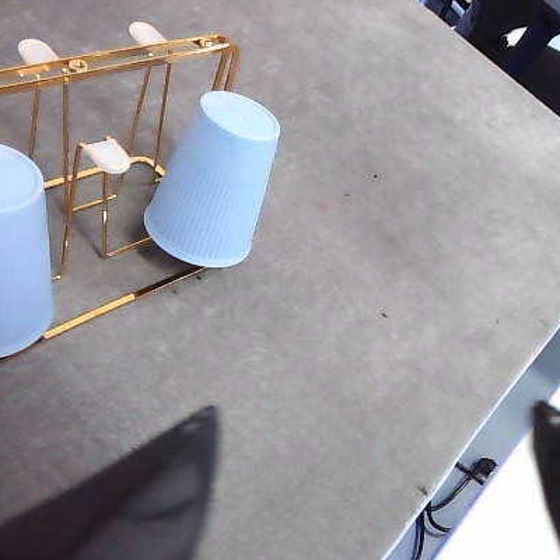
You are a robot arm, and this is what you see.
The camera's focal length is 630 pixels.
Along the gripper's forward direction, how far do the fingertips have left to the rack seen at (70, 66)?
27.0 centimeters
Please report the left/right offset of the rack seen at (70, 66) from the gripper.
left by 17.2 centimeters
